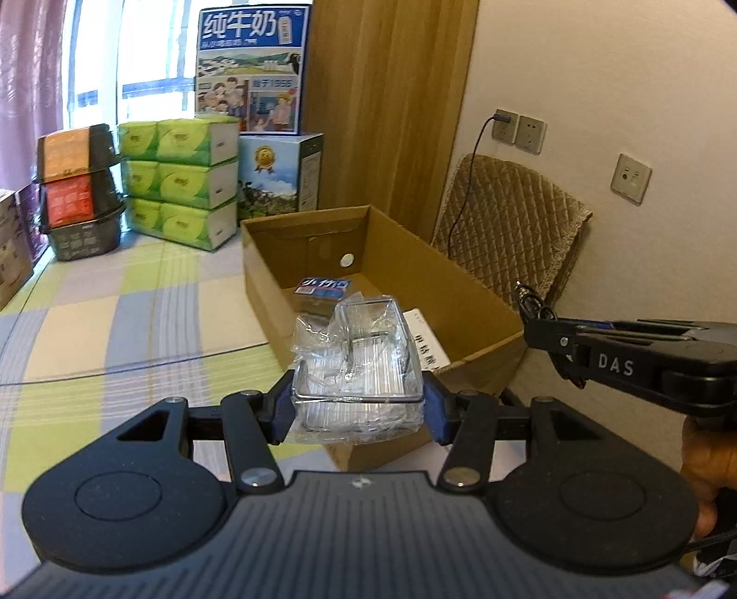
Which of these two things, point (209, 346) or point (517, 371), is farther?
point (517, 371)

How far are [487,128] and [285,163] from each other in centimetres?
59.7

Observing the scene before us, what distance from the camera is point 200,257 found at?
59.5 cm

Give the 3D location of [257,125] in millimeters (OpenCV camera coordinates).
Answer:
(-219, -345, 603)

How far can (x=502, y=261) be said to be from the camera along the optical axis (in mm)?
832

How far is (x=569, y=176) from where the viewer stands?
68.4 cm

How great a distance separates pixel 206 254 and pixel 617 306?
88.5 cm

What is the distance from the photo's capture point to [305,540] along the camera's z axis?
0.146 ft

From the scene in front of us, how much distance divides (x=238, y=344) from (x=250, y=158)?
1.264 feet

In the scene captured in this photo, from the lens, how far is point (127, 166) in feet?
1.809

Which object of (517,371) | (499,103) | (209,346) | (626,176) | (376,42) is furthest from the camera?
(517,371)

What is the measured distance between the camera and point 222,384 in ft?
1.253

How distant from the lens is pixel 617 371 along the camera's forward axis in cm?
11.0

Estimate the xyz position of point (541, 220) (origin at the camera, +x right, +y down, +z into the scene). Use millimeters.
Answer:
(402, -182, 719)

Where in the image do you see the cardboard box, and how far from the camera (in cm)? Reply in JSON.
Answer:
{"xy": [465, 300], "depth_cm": 41.1}

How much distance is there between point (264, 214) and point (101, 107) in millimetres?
1324

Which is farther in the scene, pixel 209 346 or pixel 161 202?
pixel 161 202

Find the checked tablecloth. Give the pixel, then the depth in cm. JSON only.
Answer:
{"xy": [112, 332], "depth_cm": 40.2}

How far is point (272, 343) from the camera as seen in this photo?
421mm

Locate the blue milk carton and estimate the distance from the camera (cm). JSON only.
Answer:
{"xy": [250, 67], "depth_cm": 52.8}

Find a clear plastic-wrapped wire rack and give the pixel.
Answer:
(356, 364)
